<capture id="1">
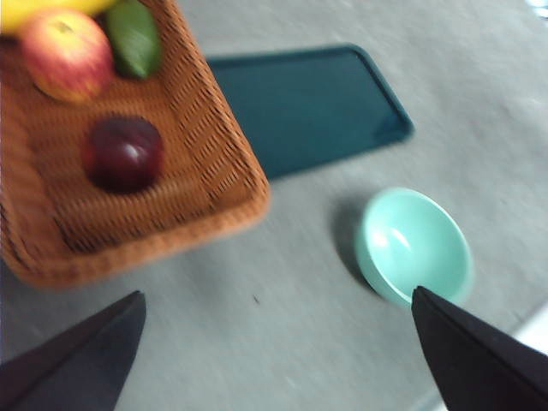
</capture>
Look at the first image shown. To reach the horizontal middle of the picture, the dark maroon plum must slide right.
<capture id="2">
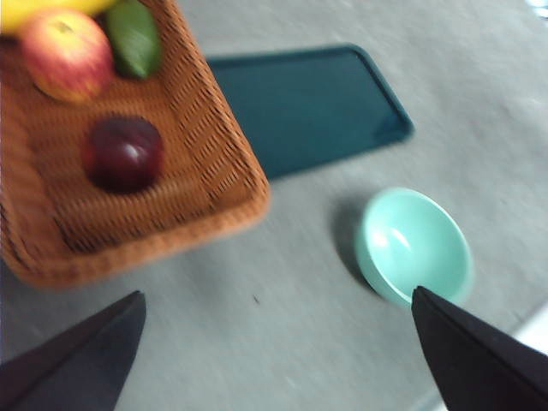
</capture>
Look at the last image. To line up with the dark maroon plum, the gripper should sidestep left.
